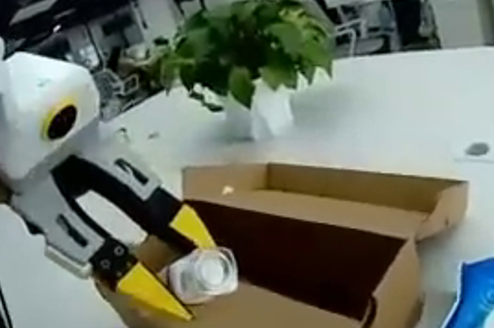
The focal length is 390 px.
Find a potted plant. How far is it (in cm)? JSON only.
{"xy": [246, 54], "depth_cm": 70.3}
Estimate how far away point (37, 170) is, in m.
0.195
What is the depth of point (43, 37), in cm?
496.9
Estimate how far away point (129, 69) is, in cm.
506.9
